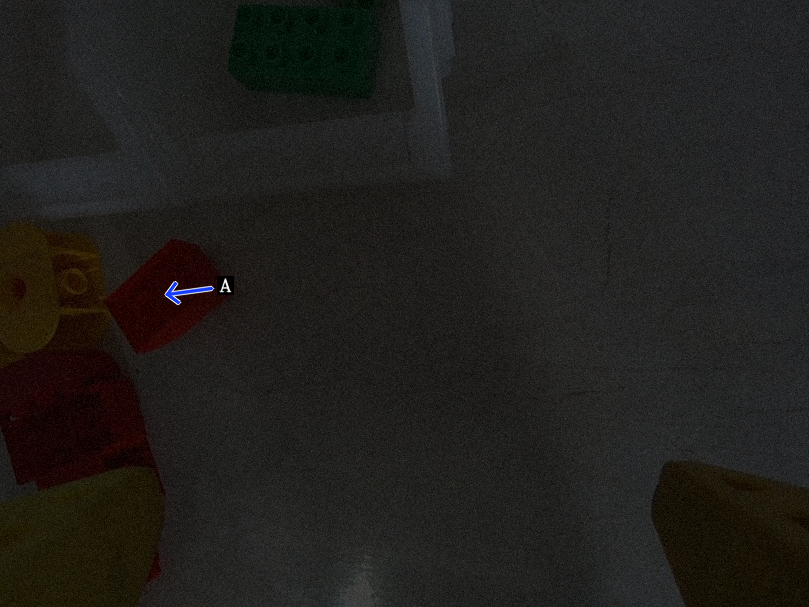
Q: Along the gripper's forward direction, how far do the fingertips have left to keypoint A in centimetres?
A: Approximately 14.0 cm
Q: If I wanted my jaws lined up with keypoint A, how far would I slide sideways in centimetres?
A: Left by 10.9 cm
